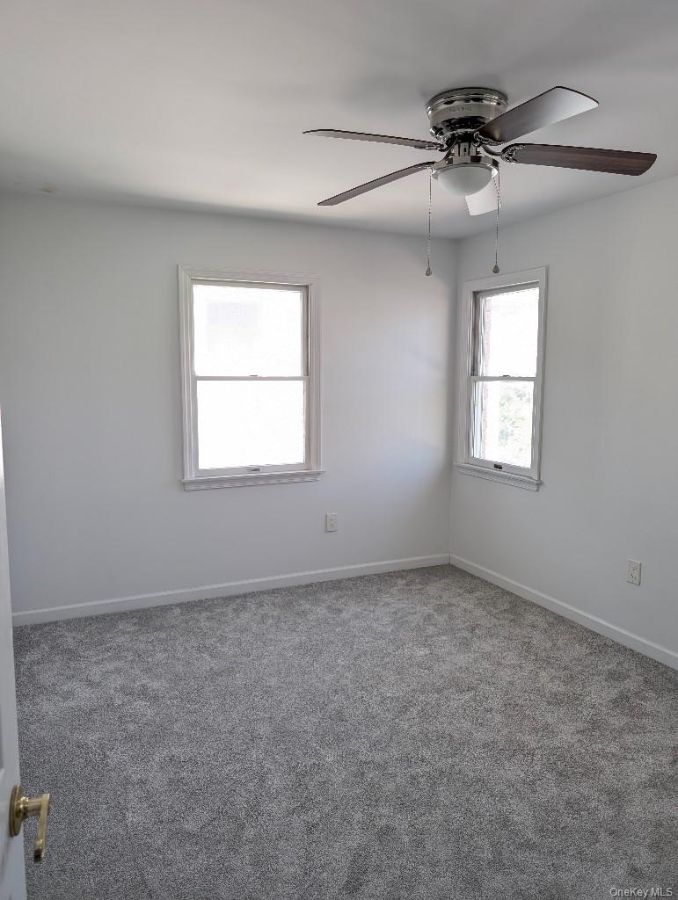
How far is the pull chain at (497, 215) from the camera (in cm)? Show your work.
Edges: (499, 168), (496, 274)
True size ~ 38.9 cm
Size in the image = sqrt((499 - 496)**2 + (274 - 168)**2) = 106 px
Focal length ~ 620 px
Depth = focal length * true size / size in the image = 620 * 38.9 / 106 = 227.5 cm
